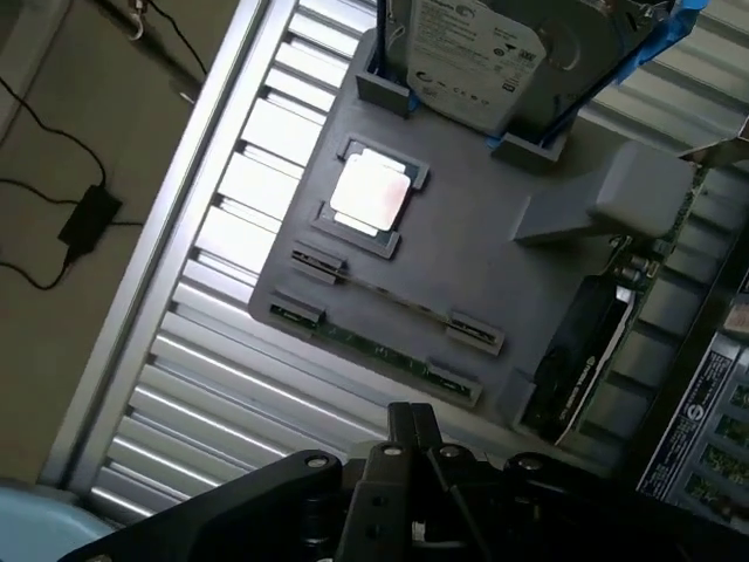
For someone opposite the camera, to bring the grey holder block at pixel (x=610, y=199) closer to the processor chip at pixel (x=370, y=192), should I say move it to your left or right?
Right.

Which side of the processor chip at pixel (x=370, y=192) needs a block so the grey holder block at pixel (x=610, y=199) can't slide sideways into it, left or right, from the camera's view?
Right.

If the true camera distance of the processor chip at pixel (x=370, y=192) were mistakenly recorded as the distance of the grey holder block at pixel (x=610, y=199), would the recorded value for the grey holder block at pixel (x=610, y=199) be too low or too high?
Too high.

